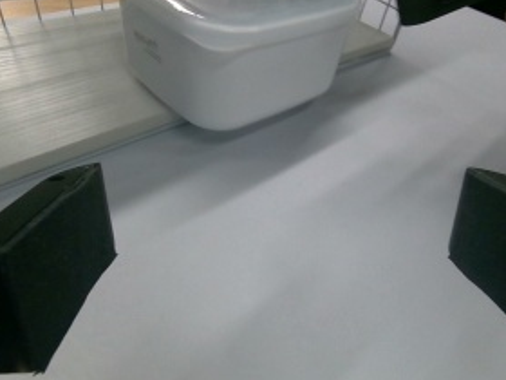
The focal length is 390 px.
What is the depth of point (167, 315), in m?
0.158
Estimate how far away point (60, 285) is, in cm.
7.6
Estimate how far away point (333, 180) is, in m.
0.234
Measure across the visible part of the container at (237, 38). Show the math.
True size ≈ 13.1 cm
Opposite edges: (127, 53), (340, 53)
Size in pixels = 340 - 127 = 213 px
